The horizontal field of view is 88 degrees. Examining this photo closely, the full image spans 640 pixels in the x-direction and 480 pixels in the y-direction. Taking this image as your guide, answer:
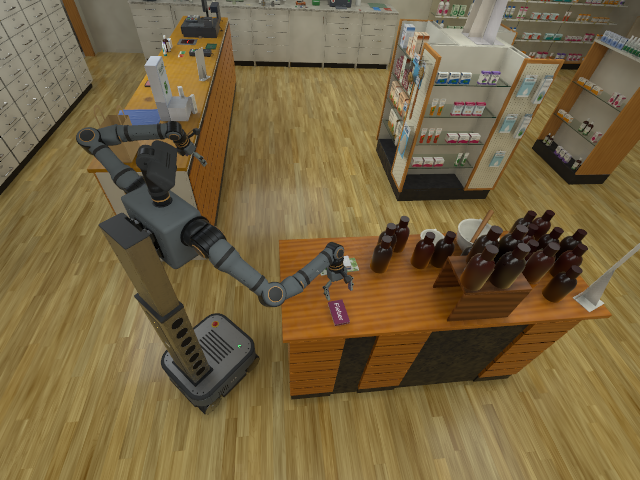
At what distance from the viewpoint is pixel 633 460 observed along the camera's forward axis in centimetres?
196.8

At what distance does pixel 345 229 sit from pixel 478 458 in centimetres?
196.6

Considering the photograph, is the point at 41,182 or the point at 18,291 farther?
the point at 41,182

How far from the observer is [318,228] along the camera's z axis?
3.16m

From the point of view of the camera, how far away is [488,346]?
184.6cm

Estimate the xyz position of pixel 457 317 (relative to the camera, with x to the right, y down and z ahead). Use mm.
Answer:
(624, 352, 1510)

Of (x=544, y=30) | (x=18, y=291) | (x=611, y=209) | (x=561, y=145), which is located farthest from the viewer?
(x=544, y=30)

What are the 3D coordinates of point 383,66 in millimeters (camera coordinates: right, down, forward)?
(1168, -3192, 6119)

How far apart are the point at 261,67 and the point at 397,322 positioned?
18.647 feet

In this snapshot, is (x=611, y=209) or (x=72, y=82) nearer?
(x=611, y=209)

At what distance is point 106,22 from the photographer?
559.1 centimetres

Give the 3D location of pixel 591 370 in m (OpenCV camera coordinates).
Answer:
(1.910, 0.918, 2.340)

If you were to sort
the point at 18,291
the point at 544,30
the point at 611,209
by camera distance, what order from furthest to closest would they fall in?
the point at 544,30 > the point at 611,209 > the point at 18,291

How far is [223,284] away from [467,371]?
1.85 m

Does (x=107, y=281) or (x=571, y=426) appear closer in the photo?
(x=571, y=426)

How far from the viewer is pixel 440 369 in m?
2.02

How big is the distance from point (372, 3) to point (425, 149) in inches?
157.80

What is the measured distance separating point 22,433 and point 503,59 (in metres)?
4.25

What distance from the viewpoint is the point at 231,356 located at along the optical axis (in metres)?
2.00

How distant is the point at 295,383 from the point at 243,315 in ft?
2.56

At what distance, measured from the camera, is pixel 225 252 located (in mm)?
1156

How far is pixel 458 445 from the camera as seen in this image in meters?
1.97

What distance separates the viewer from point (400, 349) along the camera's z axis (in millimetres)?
1695
